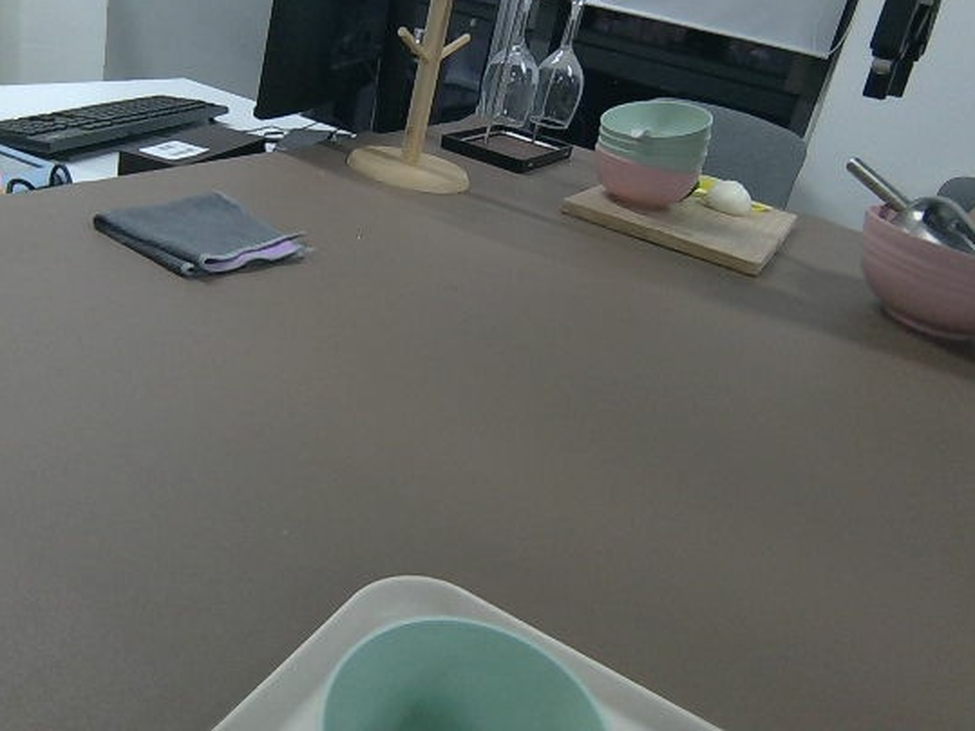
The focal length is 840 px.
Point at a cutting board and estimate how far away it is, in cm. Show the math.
Pixel: (740, 243)
Edge pixels: (565, 213), (780, 244)
Size in the image = sqrt((780 - 565)^2 + (244 - 213)^2) = 217 px
Actual size ≈ 26.2 cm
Depth = focal length * actual size / size in the image = 840 * 26.2 / 217 = 101.4 cm
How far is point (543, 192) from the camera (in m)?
1.077
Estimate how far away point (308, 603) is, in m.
0.347
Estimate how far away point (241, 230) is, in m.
0.696
